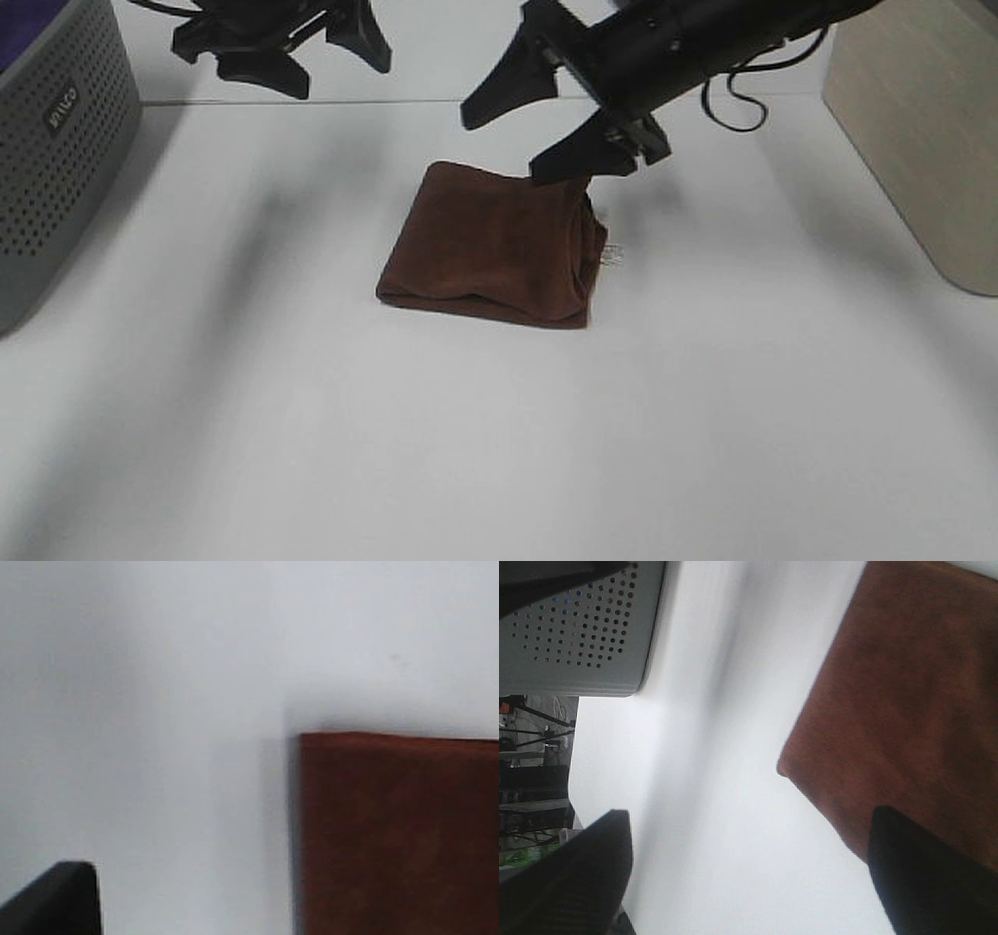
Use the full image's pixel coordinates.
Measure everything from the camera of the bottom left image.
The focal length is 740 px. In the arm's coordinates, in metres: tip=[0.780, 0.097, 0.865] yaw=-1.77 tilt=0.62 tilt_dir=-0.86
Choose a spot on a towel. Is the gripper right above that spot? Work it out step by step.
Towel: pixel (490, 917)
Where the gripper would land: (130, 855)
Gap right in the picture: about 0.141 m
Gap up in the picture: about -0.026 m
Picture right, in the arm's axes = (cos(yaw), sin(yaw)) = (cos(-1.77), sin(-1.77)) = (-0.198, -0.980)
Picture up, in the arm's axes = (-sin(yaw), cos(yaw)) = (0.980, -0.198)
Move = gap right * picture right + gap up * picture up = 0.141 * (-0.198, -0.980) + (-0.026) * (0.980, -0.198) = (-0.053, -0.133) m
Goal = tip + move = (0.780, 0.097) + (-0.053, -0.133) = (0.727, -0.036) m
Distance to move = sqrt((-0.053)^2 + (-0.133)^2) = 0.143 m
Lined up (within 0.02 m)? 0.143 >= 0.02, so no
